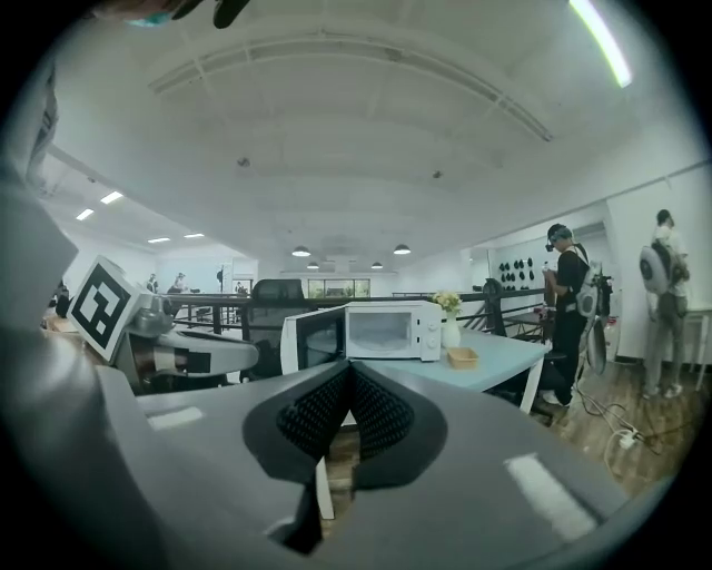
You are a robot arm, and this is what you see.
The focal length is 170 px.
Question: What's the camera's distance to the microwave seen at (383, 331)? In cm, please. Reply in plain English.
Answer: The distance between the lens and the microwave seen at (383, 331) is 76.2 cm.

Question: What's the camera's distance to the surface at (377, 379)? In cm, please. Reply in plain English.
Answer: The distance between the lens and the surface at (377, 379) is 8.2 cm.

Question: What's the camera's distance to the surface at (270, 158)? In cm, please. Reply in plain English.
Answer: The distance between the lens and the surface at (270, 158) is 209.0 cm.

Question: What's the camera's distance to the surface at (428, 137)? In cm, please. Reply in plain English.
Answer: The distance between the lens and the surface at (428, 137) is 205.3 cm.

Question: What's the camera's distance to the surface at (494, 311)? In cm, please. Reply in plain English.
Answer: The distance between the lens and the surface at (494, 311) is 91.3 cm.

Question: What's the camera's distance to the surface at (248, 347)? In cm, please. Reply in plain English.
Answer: The distance between the lens and the surface at (248, 347) is 14.5 cm.

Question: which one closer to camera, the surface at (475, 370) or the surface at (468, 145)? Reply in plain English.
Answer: Between the surface at (475, 370) and the surface at (468, 145), the one that comes first in depth is the surface at (475, 370).

